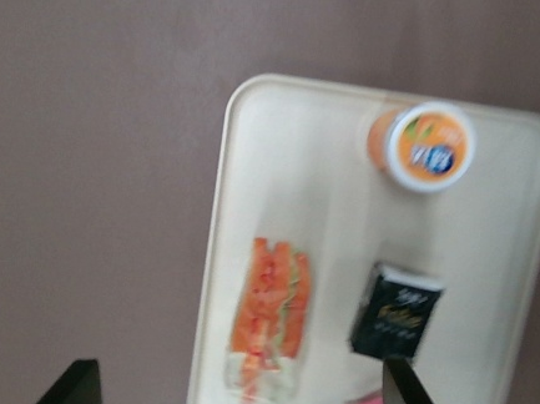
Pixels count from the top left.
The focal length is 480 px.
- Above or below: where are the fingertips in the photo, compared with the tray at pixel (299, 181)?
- In the photo, the fingertips are below the tray at pixel (299, 181).
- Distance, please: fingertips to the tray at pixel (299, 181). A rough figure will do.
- Close to 240 mm.
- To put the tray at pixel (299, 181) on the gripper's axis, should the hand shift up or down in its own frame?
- Move the gripper up.
